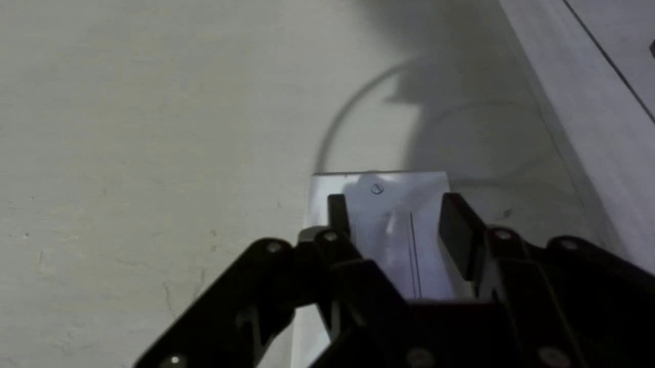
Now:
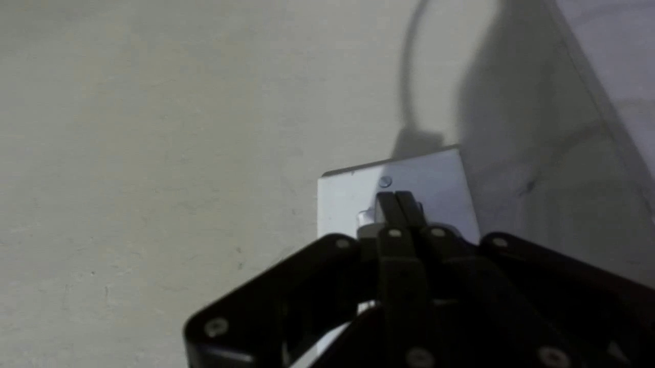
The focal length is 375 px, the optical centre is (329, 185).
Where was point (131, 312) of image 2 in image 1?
[71, 282]
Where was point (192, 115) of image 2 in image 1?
[177, 97]
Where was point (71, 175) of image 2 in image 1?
[17, 129]
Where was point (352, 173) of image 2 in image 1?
[344, 176]
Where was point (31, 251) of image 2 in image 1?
out of view
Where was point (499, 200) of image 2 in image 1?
hidden
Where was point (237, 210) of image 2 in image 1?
[217, 194]
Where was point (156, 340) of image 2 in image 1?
[99, 315]
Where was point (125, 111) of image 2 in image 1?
[98, 79]
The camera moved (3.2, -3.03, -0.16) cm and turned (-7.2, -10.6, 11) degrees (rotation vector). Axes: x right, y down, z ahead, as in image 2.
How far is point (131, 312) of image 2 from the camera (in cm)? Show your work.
Same point in image 1: (71, 282)
Lens distortion: small
Without the rotation = (71, 282) rotated by (7.2, 10.6, -11) degrees = (183, 262)
Parallax in x = 183 − 131 = 52 px
Pixels from centre = 183 − 329 = -146 px
Depth = (focal length × move right − pixels from centre × move ahead) / parallax = (375 × 3.2 − (-146) × (-0.16)) / 52 = (1200 − 23.36) / 52 = 1176.64 / 52 = 22.6 cm
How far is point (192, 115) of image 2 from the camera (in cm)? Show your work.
Same point in image 1: (177, 97)
Lens distortion: small
Without the rotation = (177, 97) rotated by (7.2, 10.6, -11) degrees = (231, 76)
Parallax in x = 231 − 192 = 39 px
Pixels from centre = 231 − 329 = -98 px
Depth = (focal length × move right − pixels from centre × move ahead) / parallax = (375 × 3.2 − (-98) × (-0.16)) / 39 = (1200 − 15.68) / 39 = 1184.32 / 39 = 30.4 cm
